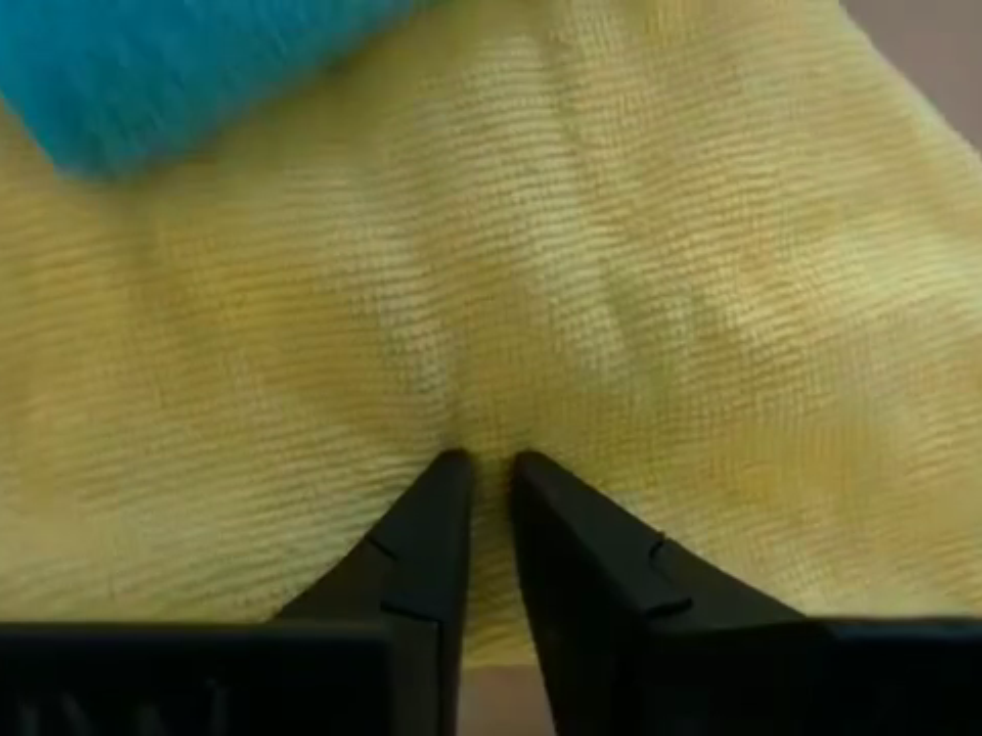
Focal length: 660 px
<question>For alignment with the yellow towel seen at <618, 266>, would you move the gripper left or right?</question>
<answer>Going by the photo, right.</answer>
